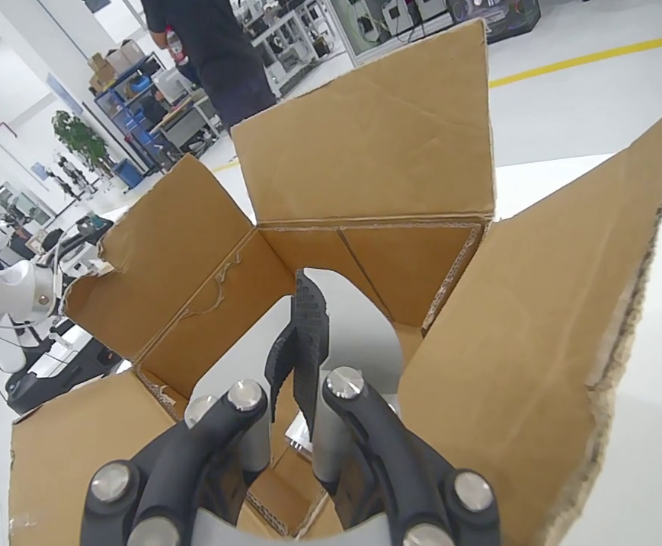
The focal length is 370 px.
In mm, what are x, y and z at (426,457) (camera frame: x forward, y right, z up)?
(74, 20, -38)

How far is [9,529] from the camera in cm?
18.0

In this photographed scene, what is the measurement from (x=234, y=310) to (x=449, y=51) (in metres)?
0.350

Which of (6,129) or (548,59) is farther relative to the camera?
(6,129)

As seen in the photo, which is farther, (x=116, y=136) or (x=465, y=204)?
(x=116, y=136)

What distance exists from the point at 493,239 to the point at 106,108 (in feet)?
19.062

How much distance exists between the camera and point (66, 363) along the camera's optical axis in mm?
1846

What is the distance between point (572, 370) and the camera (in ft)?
0.369

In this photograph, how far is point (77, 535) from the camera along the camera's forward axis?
0.167m

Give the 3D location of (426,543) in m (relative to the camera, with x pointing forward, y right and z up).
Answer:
(0.055, 0.015, -0.043)

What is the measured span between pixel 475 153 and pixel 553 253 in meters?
0.112

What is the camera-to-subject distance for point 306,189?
372 mm

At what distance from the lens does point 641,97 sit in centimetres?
145.0

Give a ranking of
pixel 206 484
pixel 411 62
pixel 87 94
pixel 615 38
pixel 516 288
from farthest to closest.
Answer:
pixel 87 94 → pixel 615 38 → pixel 411 62 → pixel 516 288 → pixel 206 484

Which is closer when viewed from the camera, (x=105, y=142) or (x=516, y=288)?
(x=516, y=288)

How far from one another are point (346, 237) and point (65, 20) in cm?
588.3

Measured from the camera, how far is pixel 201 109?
5013 millimetres

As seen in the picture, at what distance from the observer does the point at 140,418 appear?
0.268m

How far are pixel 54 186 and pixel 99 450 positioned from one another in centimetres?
694.9

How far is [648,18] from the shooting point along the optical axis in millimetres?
1797

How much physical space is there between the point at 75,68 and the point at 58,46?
0.283 m

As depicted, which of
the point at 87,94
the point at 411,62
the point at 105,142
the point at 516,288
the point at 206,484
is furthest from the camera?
the point at 105,142

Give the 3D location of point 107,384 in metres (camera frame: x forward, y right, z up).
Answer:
(0.329, -0.219, -0.108)
